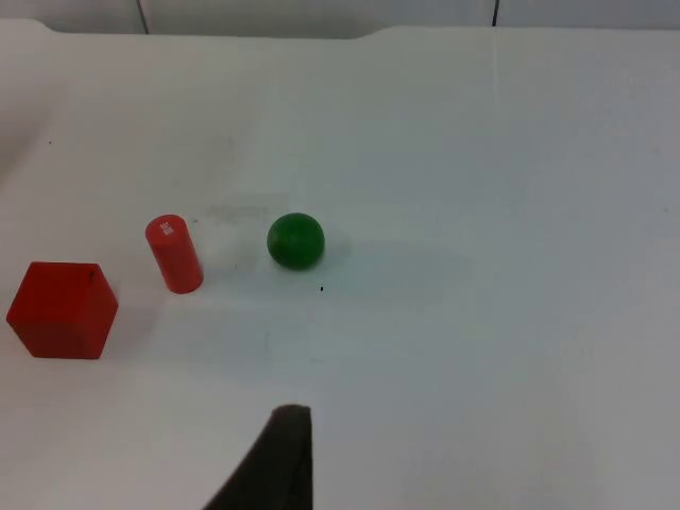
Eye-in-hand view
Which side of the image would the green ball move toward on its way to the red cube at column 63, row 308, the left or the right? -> Left
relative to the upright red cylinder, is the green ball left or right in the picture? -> Right
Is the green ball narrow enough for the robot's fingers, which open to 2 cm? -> No
